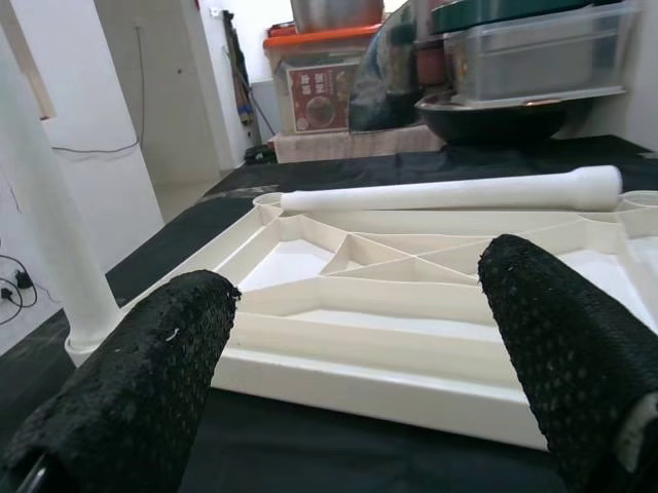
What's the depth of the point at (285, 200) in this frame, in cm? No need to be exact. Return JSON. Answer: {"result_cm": 49}
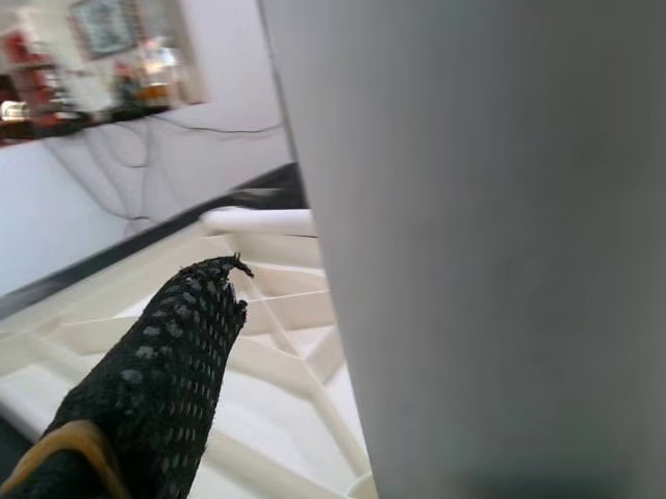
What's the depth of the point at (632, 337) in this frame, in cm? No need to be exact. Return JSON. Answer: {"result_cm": 4}
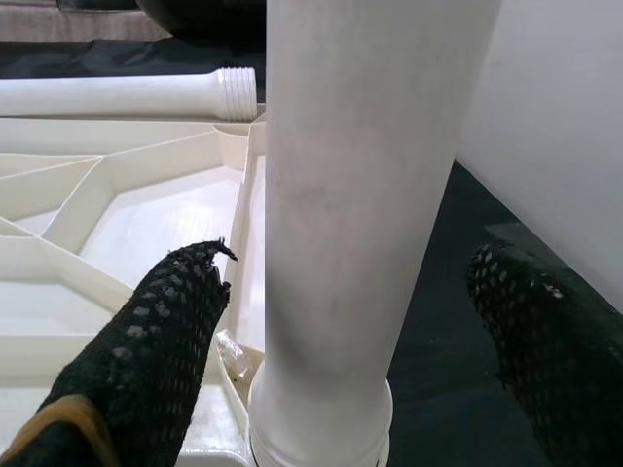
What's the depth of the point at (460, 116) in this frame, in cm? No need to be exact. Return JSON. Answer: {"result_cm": 7}
